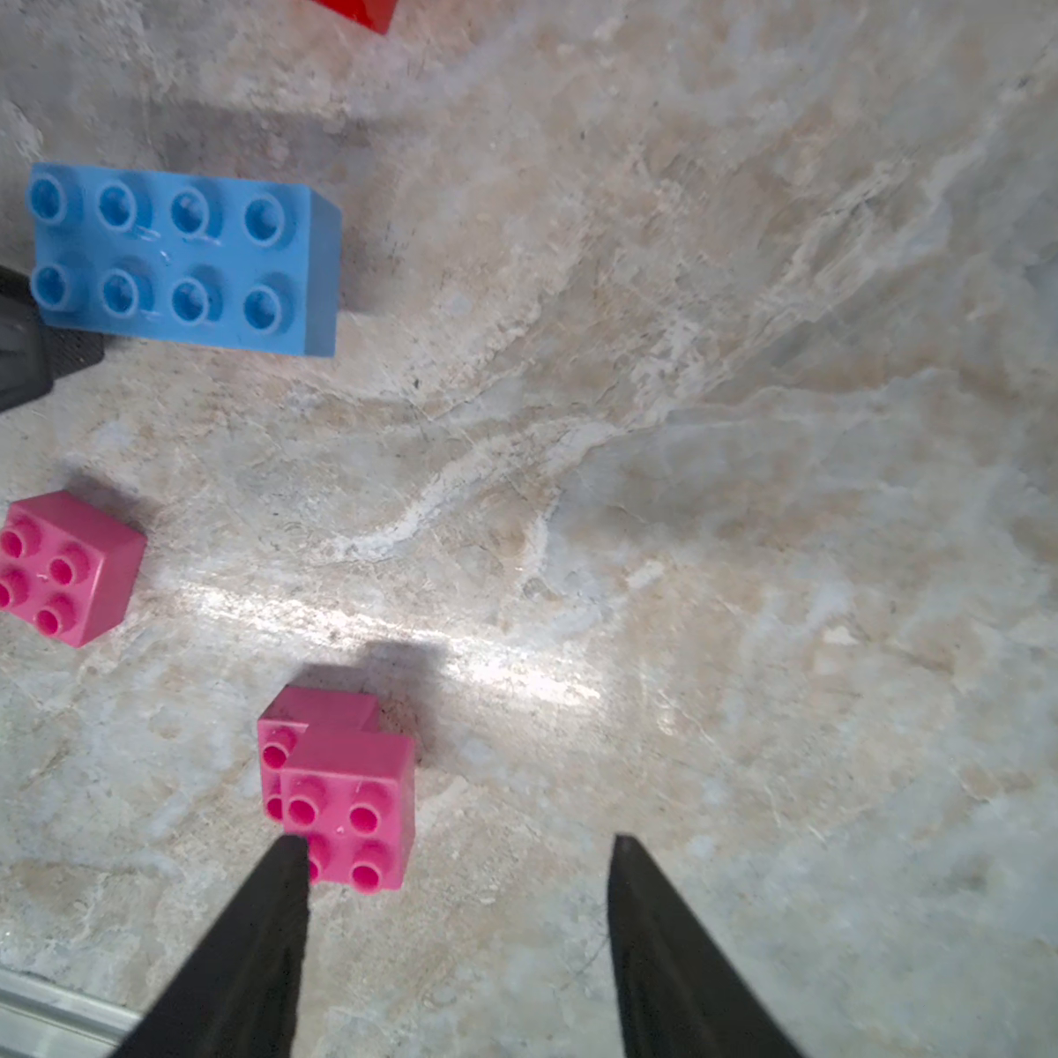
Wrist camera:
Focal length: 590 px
**Pushing the long blue studded plastic brick near (166, 255) rightward: does that bring it nearer the image centre?
A) yes
B) no**
A

**Which direction of camera yaw, right or left, would take the long blue studded plastic brick near (166, 255) farther from the middle of the image?
A) right
B) left**
A

